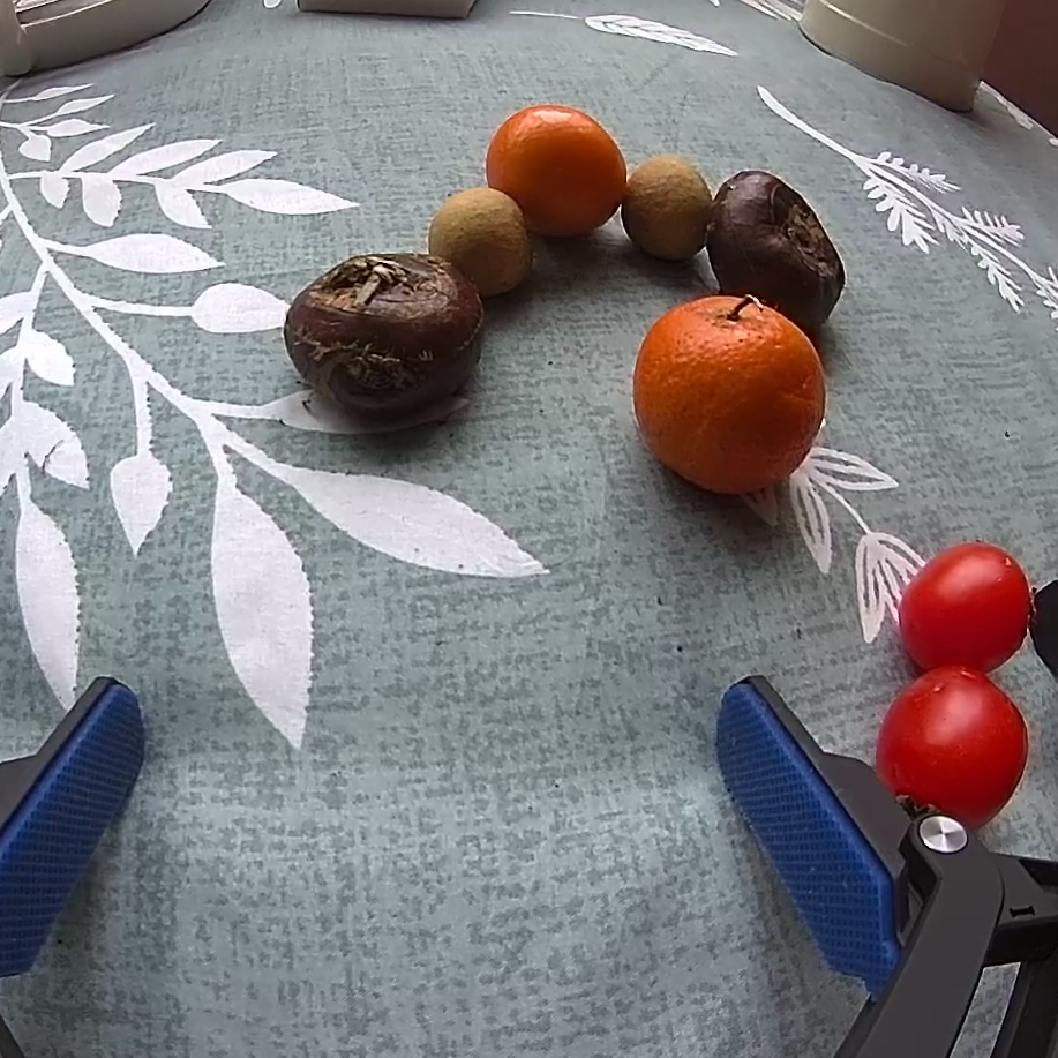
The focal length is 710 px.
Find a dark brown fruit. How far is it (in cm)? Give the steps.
Location: (384, 334)
Opposite edges: (285, 335), (481, 335)
Apparent size = 481 − 285 = 196 px
True size ≈ 3.9 cm
Depth = focal length × true size ÷ apparent size = 710 × 3.9 ÷ 196 = 14.1 cm
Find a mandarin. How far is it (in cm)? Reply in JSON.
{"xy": [723, 380], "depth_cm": 11.6}
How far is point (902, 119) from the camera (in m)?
0.251
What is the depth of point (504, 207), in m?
0.156
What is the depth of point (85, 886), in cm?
9.0
